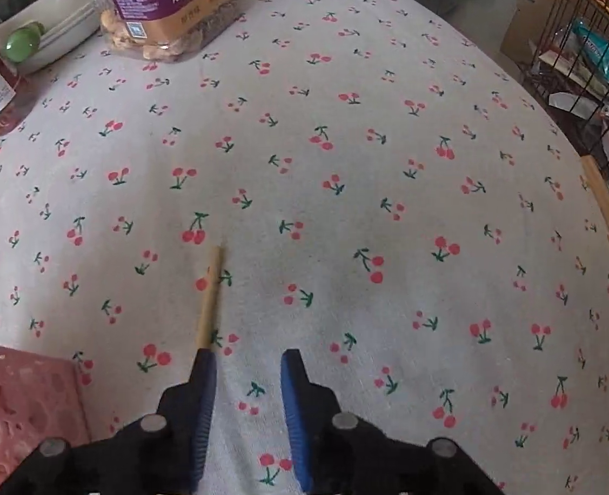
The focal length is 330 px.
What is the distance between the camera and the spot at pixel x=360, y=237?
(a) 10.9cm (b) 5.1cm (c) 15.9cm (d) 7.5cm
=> c
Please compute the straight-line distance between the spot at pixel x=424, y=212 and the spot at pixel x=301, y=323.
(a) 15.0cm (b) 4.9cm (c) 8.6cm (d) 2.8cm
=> c
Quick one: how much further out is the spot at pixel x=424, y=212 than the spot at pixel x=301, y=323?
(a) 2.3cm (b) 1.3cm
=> a
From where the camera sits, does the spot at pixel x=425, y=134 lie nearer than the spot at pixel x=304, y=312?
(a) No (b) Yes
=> a
